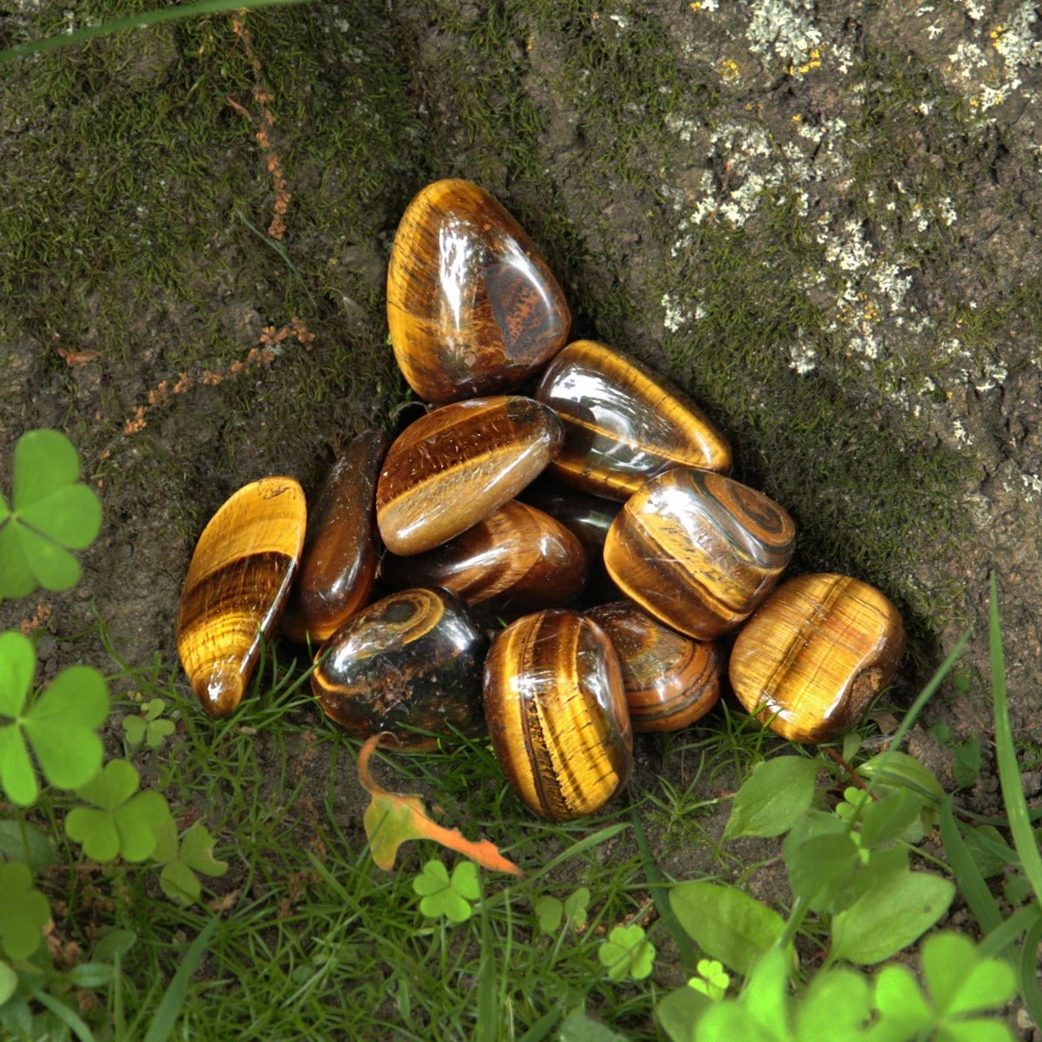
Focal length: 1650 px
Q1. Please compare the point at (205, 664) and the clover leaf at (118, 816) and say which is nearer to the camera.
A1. clover leaf at (118, 816)

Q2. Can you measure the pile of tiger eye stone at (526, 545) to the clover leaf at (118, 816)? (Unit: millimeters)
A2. 73

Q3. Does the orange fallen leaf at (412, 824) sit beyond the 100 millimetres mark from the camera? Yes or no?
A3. Yes

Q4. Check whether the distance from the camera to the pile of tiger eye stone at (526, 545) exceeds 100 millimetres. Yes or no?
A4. Yes

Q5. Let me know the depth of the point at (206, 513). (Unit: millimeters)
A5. 252

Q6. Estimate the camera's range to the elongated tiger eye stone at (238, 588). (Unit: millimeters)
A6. 238

